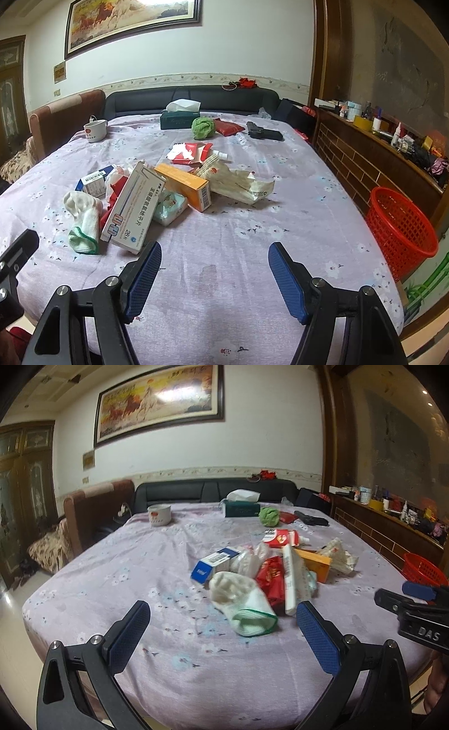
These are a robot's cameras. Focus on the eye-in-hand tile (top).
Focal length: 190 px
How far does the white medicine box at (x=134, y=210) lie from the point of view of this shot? Roughly 205 millimeters.
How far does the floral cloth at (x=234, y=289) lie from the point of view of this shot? Roughly 169 millimeters.
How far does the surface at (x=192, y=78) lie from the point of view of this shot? Roughly 1658 millimeters.
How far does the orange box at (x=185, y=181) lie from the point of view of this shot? Roughly 258 millimeters.
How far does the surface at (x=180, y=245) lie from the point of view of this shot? Roughly 214 millimeters.
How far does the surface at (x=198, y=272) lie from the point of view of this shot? Roughly 183 millimeters.
